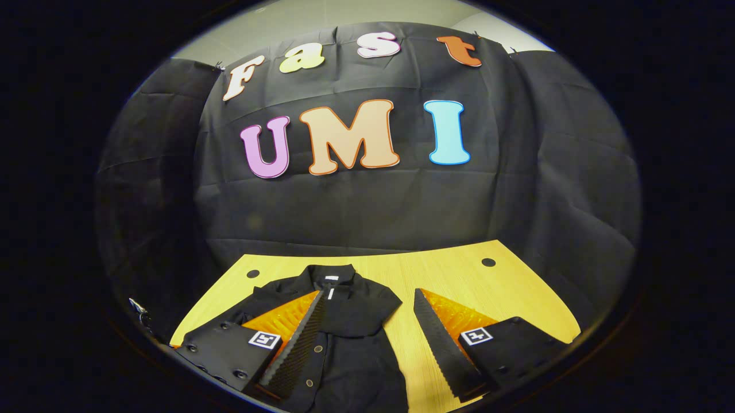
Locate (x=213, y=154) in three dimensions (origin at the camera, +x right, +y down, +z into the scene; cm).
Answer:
(-78.3, -41.8, 68.2)

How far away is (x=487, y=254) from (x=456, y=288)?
24.1cm

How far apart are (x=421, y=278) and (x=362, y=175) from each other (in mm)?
459

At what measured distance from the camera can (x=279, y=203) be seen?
0.769 meters

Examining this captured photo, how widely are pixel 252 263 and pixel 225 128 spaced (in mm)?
766

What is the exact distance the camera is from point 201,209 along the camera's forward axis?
81.8 centimetres

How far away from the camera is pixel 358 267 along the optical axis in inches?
23.94

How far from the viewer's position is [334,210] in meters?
0.754

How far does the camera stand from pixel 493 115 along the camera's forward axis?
487mm

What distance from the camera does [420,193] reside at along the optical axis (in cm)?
68.4

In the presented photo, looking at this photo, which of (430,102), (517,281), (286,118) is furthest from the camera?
(286,118)

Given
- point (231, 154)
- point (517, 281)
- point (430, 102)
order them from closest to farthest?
point (517, 281), point (430, 102), point (231, 154)

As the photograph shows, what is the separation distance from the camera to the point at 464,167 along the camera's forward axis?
0.614 metres

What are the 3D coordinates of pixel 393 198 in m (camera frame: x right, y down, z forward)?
(0.116, -0.112, 0.707)

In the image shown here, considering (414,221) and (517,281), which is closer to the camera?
(517,281)

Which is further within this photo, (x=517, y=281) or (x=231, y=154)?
(x=231, y=154)

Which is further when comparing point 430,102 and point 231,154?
point 231,154

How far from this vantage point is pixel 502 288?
1.321 ft

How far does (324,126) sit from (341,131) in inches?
2.72

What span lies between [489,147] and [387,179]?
1.451ft

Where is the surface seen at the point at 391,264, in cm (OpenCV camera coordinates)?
(9.3, 14.9, 60.4)

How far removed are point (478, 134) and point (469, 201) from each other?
30.9cm

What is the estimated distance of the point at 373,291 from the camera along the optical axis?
1.549 ft
